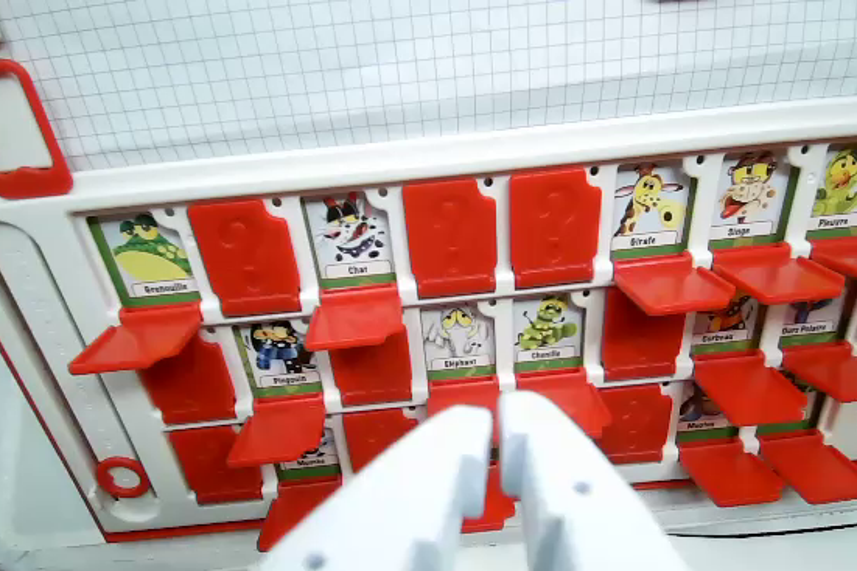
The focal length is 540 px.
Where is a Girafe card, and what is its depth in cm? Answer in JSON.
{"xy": [650, 207], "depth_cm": 17.4}
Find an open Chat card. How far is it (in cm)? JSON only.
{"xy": [347, 238], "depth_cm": 17.4}
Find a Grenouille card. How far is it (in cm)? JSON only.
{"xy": [143, 254], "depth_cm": 16.9}
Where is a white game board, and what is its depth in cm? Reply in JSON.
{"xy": [450, 153], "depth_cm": 15.5}
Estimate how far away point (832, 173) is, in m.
0.171
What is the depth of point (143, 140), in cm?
15.1
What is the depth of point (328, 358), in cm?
18.6
